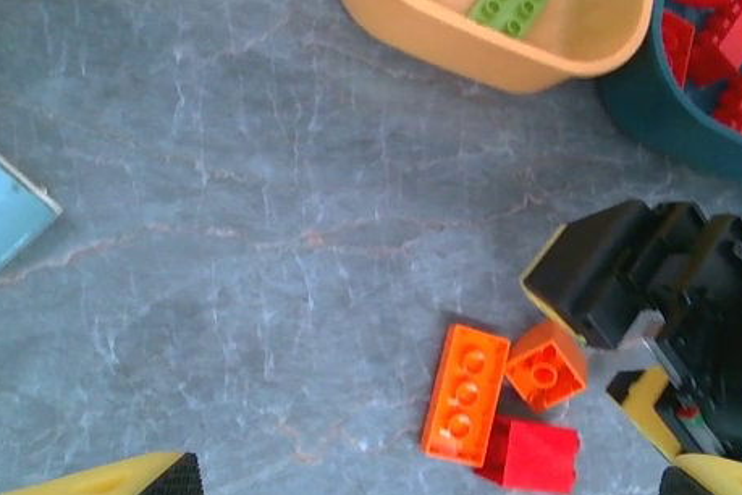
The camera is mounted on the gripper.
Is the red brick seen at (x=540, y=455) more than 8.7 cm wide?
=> no
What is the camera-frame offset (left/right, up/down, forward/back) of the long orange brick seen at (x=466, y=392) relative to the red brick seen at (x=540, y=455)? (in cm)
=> left: 3.5, up: 2.7 and forward: 1.4
